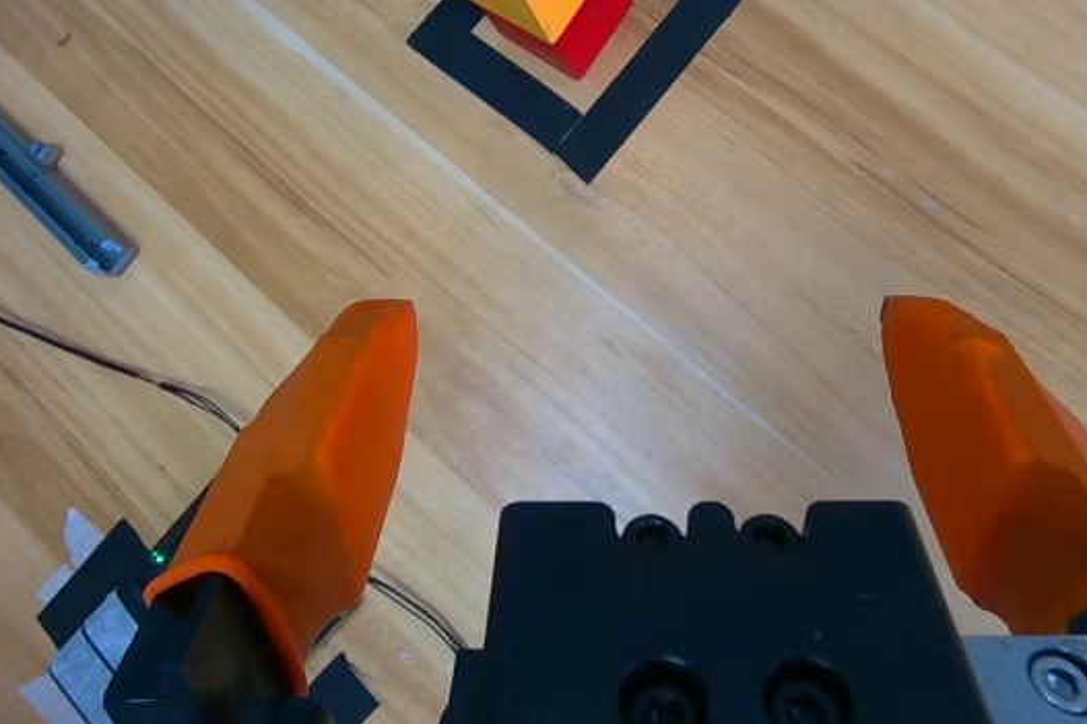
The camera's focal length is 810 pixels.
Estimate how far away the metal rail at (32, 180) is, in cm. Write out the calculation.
True size ~ 2.6 cm
Edges: (15, 197), (59, 154)
Size in the image = sqrt((59 - 15)**2 + (197 - 154)**2) = 62 px
Distance = focal length * true size / size in the image = 810 * 2.6 / 62 = 34.0 cm
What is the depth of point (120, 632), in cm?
32.4
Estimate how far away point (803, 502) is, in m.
0.29
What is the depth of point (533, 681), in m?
0.07
